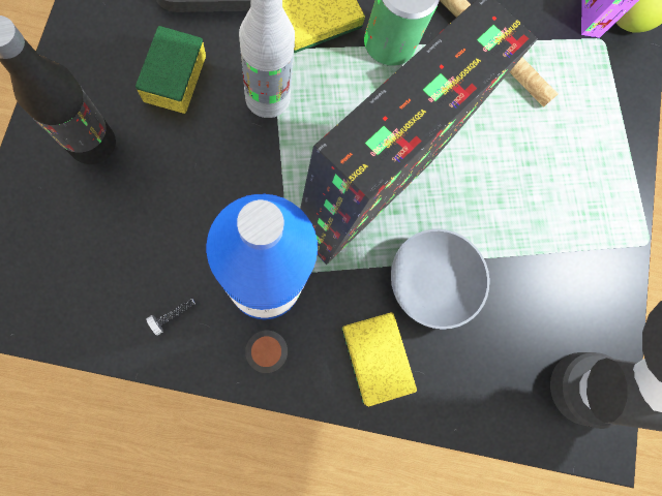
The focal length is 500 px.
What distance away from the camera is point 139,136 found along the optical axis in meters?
0.646

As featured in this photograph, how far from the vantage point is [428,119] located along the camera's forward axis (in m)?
0.384

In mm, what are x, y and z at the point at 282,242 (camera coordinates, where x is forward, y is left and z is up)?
(350, 33, 4)

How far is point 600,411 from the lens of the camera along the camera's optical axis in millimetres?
551

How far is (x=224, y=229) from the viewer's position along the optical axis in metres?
0.368

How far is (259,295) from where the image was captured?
1.257ft

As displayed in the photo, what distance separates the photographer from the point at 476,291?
24.97 inches

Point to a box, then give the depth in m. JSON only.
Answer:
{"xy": [408, 122], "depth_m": 0.381}

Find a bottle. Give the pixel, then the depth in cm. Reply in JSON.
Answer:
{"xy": [49, 93], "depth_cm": 48.1}

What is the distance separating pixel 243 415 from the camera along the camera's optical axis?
1.293 m

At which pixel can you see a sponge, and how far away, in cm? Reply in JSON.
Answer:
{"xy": [171, 69], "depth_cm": 62.7}

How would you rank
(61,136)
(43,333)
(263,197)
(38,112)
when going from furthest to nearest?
(43,333) → (61,136) → (38,112) → (263,197)

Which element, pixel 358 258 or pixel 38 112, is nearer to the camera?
pixel 38 112

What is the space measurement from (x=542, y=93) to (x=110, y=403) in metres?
1.185

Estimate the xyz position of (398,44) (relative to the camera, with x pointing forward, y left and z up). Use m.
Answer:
(0.654, -0.087, 0.262)

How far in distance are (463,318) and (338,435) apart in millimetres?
815

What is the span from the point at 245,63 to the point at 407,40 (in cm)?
21.8

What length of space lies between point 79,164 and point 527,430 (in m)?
0.651

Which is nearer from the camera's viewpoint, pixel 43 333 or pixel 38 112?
pixel 38 112

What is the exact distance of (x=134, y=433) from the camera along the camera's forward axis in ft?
4.112
